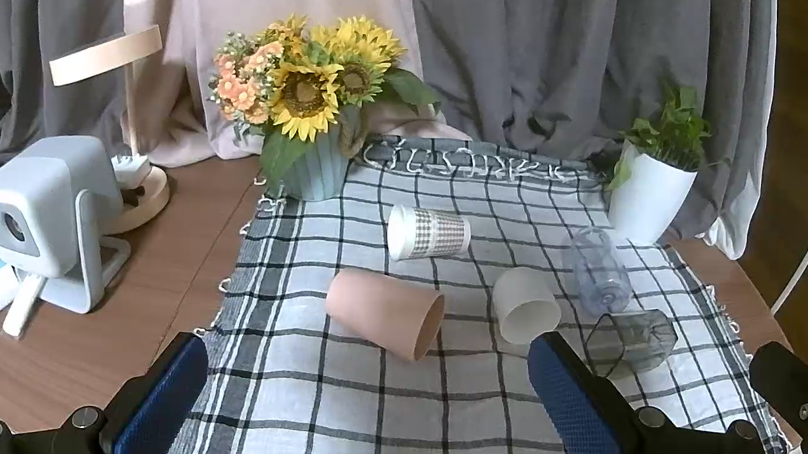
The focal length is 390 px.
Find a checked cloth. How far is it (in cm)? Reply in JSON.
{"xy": [317, 444], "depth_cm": 29.6}
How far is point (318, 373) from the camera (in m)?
0.356
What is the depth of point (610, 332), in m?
0.348
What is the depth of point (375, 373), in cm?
36.0
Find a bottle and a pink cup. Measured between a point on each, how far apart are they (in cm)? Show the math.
Bottle: at (603, 290), depth ≈ 39.3 cm
Pink cup: at (391, 313), depth ≈ 34.8 cm
Gap across the image ≈ 25.4 cm
Depth gap = 39.3 - 34.8 = 4.5 cm
Total distance = √(gap across the image² + depth gap²) = √(25.4² + 4.5²) = 25.8 cm
